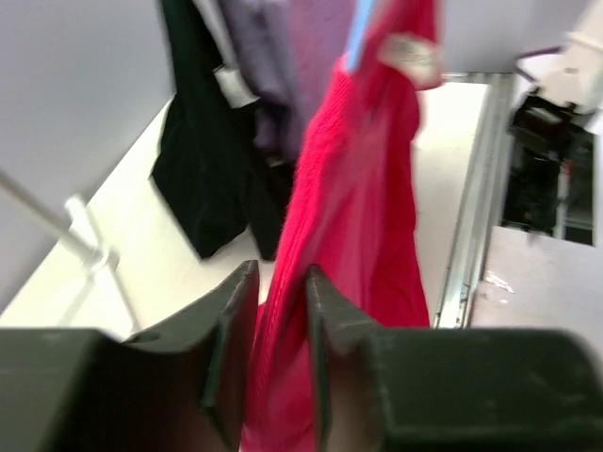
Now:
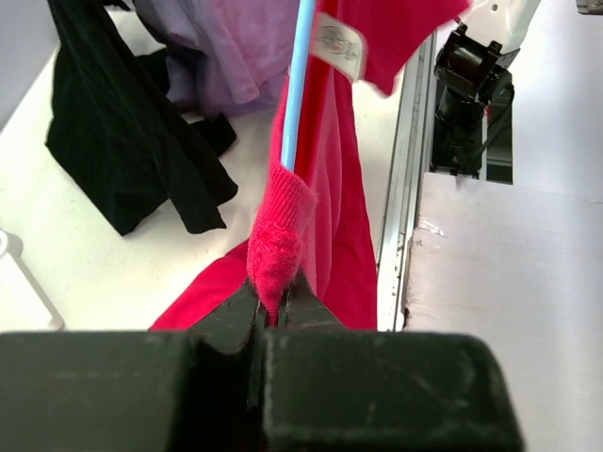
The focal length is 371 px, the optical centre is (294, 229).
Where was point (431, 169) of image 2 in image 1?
[502, 223]
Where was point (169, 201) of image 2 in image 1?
[246, 232]
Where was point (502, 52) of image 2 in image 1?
[578, 111]
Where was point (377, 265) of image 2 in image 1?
[436, 314]
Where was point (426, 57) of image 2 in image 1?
[501, 116]
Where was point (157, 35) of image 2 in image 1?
[252, 91]
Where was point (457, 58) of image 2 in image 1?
[531, 118]
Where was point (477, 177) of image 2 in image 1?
[551, 235]
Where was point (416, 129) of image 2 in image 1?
[488, 183]
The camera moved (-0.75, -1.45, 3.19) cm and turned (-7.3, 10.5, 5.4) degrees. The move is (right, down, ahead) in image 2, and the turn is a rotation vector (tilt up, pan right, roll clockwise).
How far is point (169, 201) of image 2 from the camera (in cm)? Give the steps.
Same point in image 1: (246, 232)
Lens distortion: small
Corrected for the turn = (246, 232) rotated by (7.3, -10.5, -5.4) degrees = (172, 192)
Parallax in y = 192 - 201 = -9 px, too small to triangulate
Estimated depth: about 57.0 cm
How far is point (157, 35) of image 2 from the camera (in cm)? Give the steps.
Same point in image 1: (252, 91)
Lens distortion: small
Corrected for the turn = (252, 91) rotated by (7.3, -10.5, -5.4) degrees = (159, 35)
Parallax in x = 159 - 157 = 2 px, too small to triangulate
Estimated depth: about 56.1 cm
